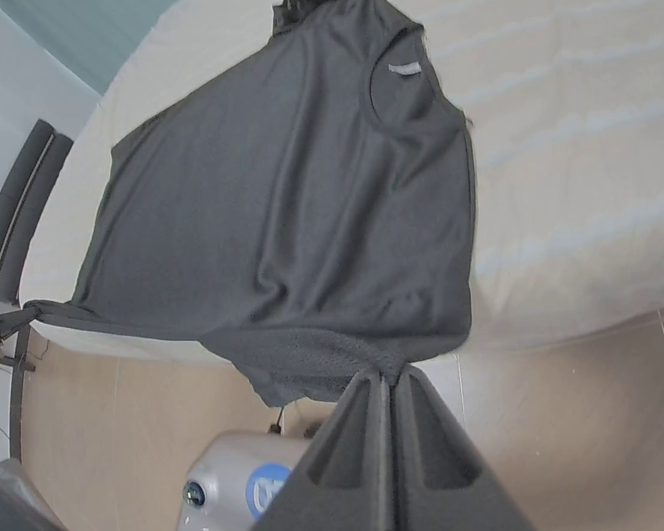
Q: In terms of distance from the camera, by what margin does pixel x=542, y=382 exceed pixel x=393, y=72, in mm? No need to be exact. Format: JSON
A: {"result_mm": 201}
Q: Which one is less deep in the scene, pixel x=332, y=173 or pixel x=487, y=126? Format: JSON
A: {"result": "pixel x=487, y=126"}
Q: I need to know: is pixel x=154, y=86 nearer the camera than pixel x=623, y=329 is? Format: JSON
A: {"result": false}
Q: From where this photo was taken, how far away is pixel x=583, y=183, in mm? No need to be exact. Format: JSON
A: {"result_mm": 162}
